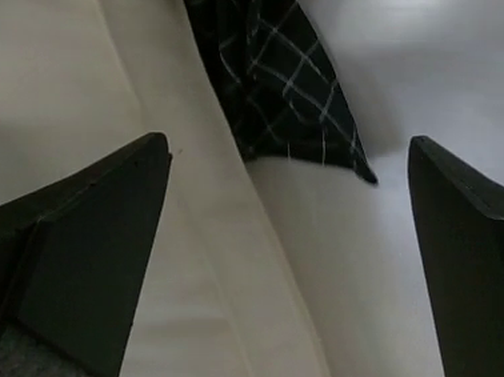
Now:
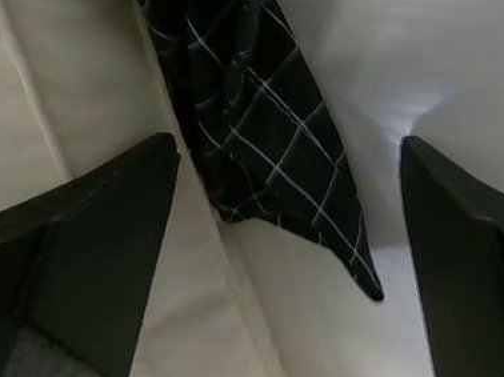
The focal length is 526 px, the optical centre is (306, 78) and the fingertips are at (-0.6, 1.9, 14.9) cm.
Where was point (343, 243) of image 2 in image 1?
[342, 137]
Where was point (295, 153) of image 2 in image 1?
[301, 75]
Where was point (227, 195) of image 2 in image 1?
[245, 127]
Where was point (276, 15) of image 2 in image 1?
out of view
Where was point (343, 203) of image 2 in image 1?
[339, 111]
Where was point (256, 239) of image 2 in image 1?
[268, 168]
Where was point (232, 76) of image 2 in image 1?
[251, 13]
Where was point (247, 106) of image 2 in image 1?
[262, 44]
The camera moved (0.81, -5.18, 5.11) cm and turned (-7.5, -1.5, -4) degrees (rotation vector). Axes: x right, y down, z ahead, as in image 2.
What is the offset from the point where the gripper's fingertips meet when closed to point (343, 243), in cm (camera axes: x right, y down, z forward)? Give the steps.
Same point in image 1: (342, 137)
Lens distortion: small
With the camera's turn undone = (342, 137) rotated by (7.5, 1.5, 4) degrees = (354, 71)
Disparity in y = 71 - 243 = -172 px
Pixels from centre = 71 - 78 = -7 px
Depth = (focal length × move down - pixels from centre × move ahead) / disparity = (526 × (-5.18) - (-7) × 5.11) / (-172) = (-2724.68 - (-35.77)) / (-172) = -2688.91 / (-172) = 15.6 cm
Right of the camera = (x - centre x) × depth / focal length = (343 - 306) × 15.6 / 526 = 1.1 cm
Down from the camera = (y - centre y) × depth / focal length = (243 - 78) × 15.6 / 526 = 4.9 cm
From the fingertips = (right, down, depth) - fingertips = (1.1, 4.9, 15.6) - (-0.6, 1.9, 14.9) = (1.7, 3.0, 0.7) cm
If I closed now, would that point be between the fingertips? no
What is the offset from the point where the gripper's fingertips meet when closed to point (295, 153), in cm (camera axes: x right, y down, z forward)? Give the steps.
Same point in image 1: (301, 75)
Lens distortion: small
With the camera's turn undone = (301, 75) rotated by (7.5, 1.5, 4) degrees = (317, 6)
Disparity in y = 6 - 153 = -147 px
Pixels from centre = 6 - 78 = -72 px
Depth = (focal length × move down - pixels from centre × move ahead) / disparity = (526 × (-5.18) - (-72) × 5.11) / (-147) = (-2724.68 - (-367.92)) / (-147) = -2356.76 / (-147) = 16.0 cm
Right of the camera = (x - centre x) × depth / focal length = (295 - 306) × 16.0 / 526 = -0.3 cm
Down from the camera = (y - centre y) × depth / focal length = (153 - 78) × 16.0 / 526 = 2.3 cm
From the fingertips = (right, down, depth) - fingertips = (-0.3, 2.3, 16.0) - (-0.6, 1.9, 14.9) = (0.3, 0.4, 1.1) cm
If I closed now, would that point be between the fingertips? maybe
